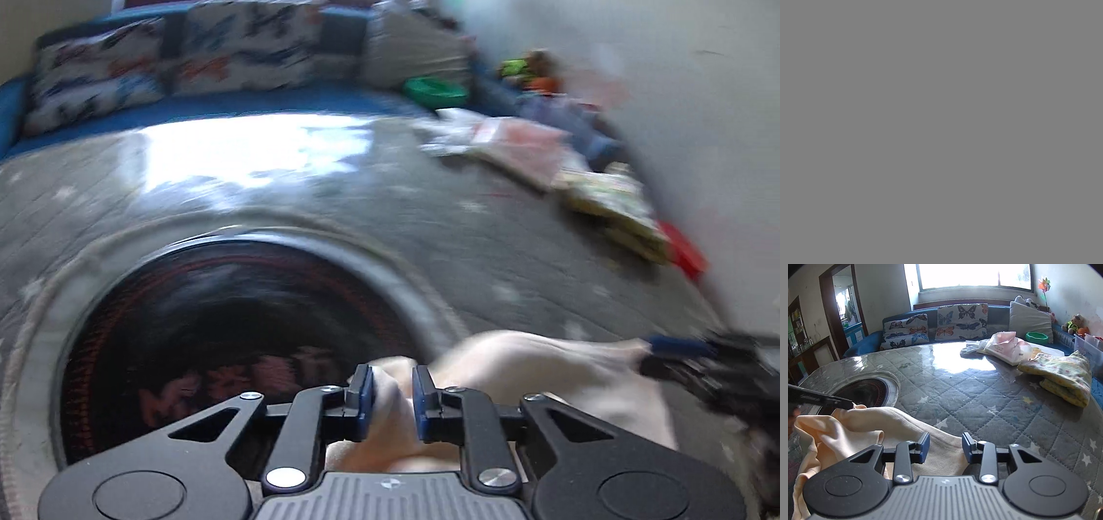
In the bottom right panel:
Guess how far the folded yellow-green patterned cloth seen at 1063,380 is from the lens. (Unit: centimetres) 21.7 cm
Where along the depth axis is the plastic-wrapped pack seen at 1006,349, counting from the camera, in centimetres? 33.6 cm
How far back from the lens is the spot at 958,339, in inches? 61.2 in
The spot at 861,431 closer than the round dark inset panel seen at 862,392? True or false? True
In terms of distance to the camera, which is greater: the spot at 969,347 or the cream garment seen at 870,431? The spot at 969,347
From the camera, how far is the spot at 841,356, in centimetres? 218.8 cm
